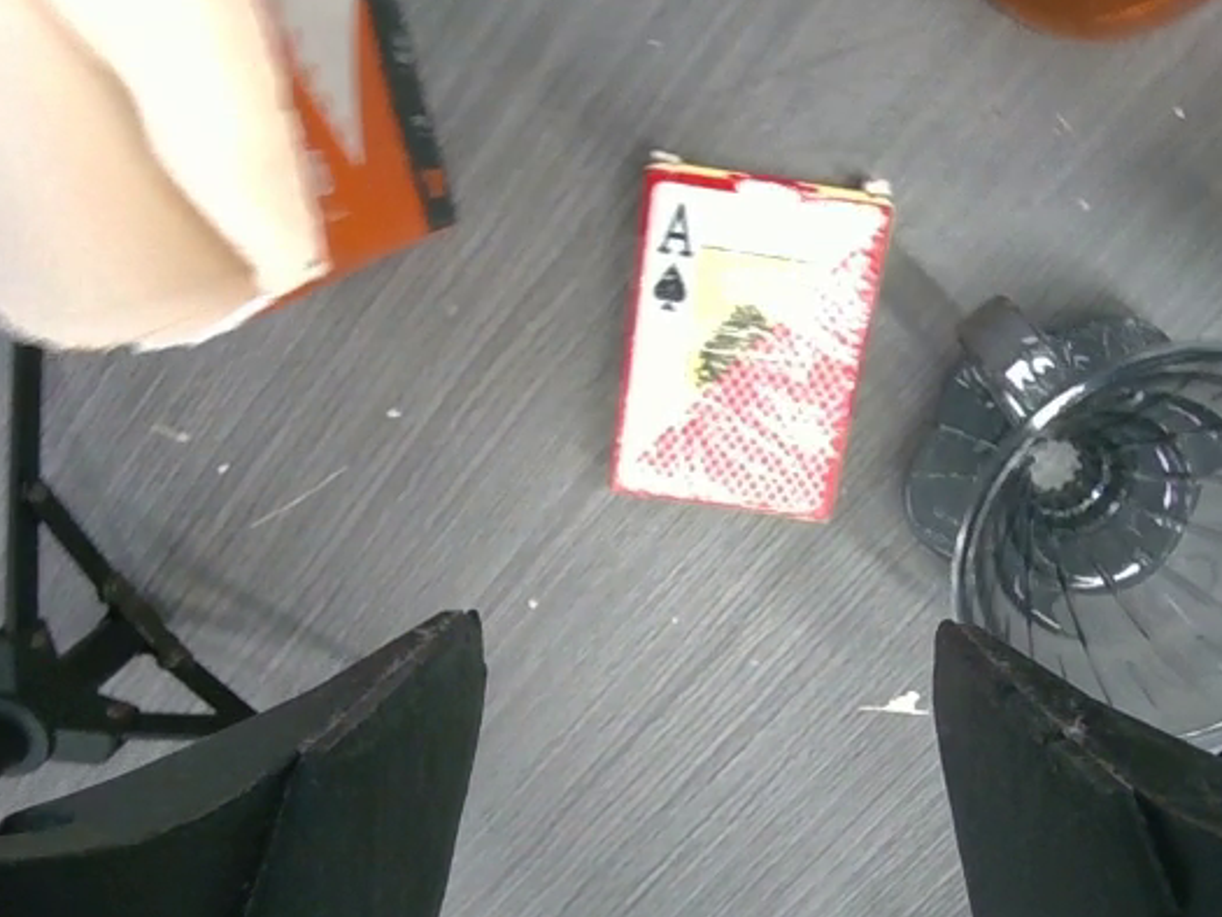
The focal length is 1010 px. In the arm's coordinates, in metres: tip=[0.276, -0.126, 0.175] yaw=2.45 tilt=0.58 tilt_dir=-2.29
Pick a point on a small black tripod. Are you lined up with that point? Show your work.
Small black tripod: pixel (19, 685)
Where the gripper would land: (702, 432)
Gap right in the picture ≈ -0.171 m
Gap up in the picture ≈ -0.055 m
Picture right, in the arm's axes = (cos(yaw), sin(yaw)) = (cos(2.45), sin(2.45)) = (-0.770, 0.638)
Picture up, in the arm's axes = (-sin(yaw), cos(yaw)) = (-0.638, -0.770)
Move = gap right * picture right + gap up * picture up = -0.171 * (-0.770, 0.638) + (-0.055) * (-0.638, -0.770) = (0.167, -0.067) m
Target = tip + move = (0.276, -0.126) + (0.167, -0.067) = (0.443, -0.193) m
Distance to move = sqrt(0.167^2 + (-0.067)^2) = 0.180 m
Lined up (within 0.02 m)? 0.180 >= 0.02, so no
